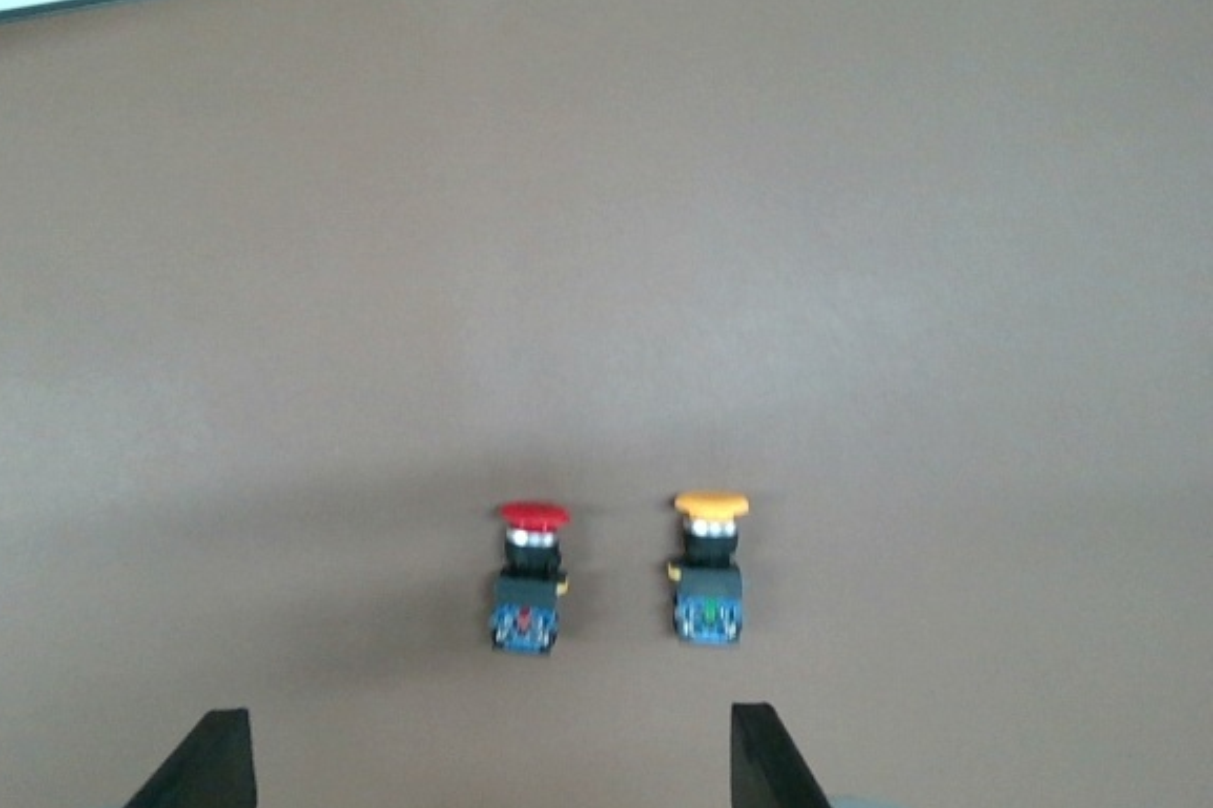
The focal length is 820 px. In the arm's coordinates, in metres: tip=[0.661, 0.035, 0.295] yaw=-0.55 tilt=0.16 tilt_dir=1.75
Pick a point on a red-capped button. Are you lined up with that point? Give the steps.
Red-capped button: pixel (537, 516)
Spot straight below the gripper: (577, 529)
Error right in the picture ≈ -0.020 m
Error up in the picture ≈ 0.010 m
Picture right, in the arm's axes = (cos(yaw), sin(yaw)) = (cos(-0.55), sin(-0.55)) = (0.853, -0.523)
Picture up, in the arm's axes = (-sin(yaw), cos(yaw)) = (0.523, 0.853)
Move = error right × picture right + error up × picture up = -0.020 × (0.853, -0.523) + 0.010 × (0.523, 0.853) = (-0.012, 0.019) m
Goal = tip + move = (0.661, 0.035) + (-0.012, 0.019) = (0.649, 0.054) m
Length of the move = √((-0.012)² + 0.019²) = 0.022 m
Lined up (within 0.02 m)? 0.022 ≥ 0.02, so no
